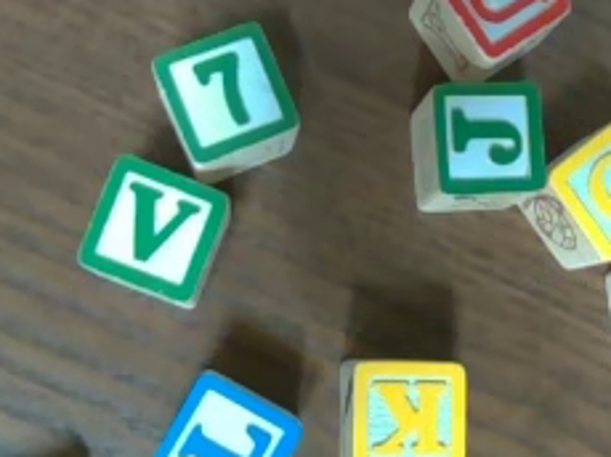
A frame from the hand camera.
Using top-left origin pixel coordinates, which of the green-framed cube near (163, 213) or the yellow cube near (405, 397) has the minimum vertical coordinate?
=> the green-framed cube
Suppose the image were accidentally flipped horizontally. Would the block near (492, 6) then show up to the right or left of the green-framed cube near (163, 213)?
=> left
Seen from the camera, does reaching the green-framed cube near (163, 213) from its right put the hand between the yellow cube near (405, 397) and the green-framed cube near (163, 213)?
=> yes
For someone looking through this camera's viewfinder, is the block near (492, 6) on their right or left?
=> right
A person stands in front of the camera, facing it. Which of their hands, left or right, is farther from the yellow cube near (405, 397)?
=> right
